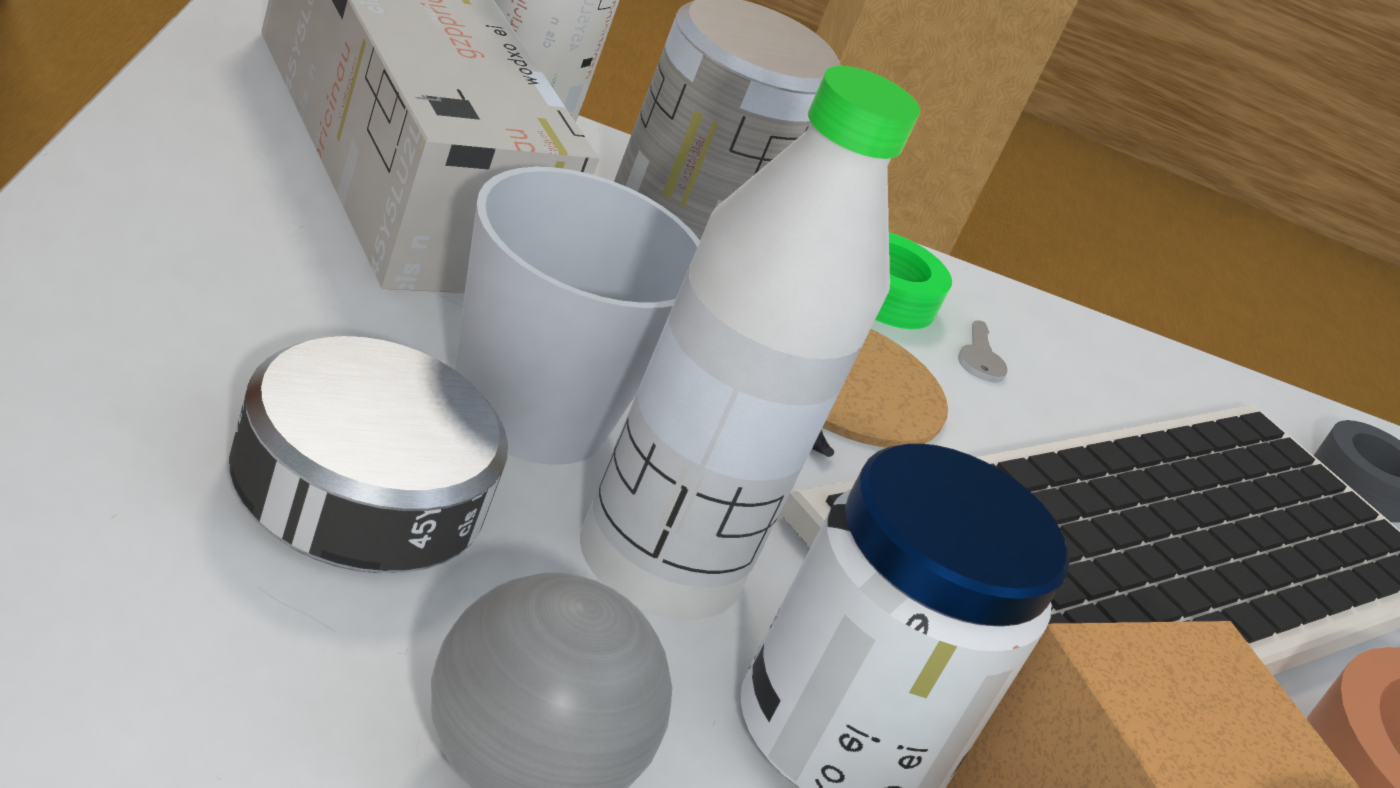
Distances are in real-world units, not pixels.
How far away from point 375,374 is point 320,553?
0.066m

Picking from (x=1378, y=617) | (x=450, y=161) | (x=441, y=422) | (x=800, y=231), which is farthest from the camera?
(x=1378, y=617)

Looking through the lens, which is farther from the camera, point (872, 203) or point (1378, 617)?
point (1378, 617)

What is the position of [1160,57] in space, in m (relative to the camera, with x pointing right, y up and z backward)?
(0.889, 0.650, -3.405)

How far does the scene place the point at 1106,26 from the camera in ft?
11.125

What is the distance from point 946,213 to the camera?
103.03 inches

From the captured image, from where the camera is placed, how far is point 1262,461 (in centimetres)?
78.6

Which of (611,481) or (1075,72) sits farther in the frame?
(1075,72)

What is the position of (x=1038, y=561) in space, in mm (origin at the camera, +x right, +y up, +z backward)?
(97, -48, -507)

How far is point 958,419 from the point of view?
29.75 inches

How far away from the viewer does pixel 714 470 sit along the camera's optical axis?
55.1 centimetres

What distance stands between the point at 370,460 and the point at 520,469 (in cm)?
9.0

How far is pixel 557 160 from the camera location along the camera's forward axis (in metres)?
0.675

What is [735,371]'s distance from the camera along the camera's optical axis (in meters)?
0.532

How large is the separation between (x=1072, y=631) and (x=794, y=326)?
4.85 inches

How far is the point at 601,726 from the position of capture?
0.460 m

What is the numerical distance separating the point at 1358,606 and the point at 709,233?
352mm
